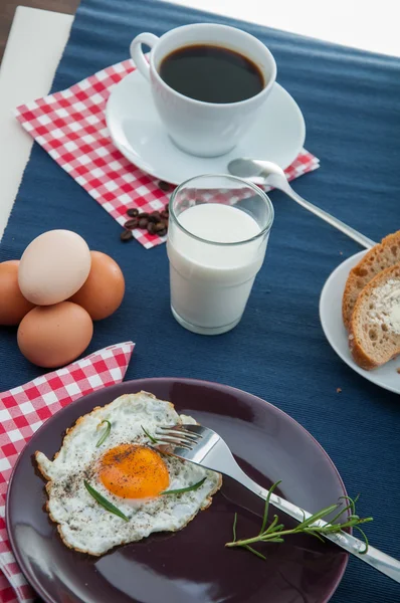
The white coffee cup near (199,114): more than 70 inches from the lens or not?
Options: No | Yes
No
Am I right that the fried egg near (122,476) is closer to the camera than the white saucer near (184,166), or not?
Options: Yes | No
Yes
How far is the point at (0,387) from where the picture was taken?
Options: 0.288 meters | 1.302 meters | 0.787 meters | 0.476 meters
0.787 meters
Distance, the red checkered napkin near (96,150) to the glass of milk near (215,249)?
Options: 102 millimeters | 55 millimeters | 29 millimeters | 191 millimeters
191 millimeters
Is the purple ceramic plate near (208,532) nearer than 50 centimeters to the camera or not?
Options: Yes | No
No
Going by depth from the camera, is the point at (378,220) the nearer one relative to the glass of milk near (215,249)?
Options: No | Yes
No
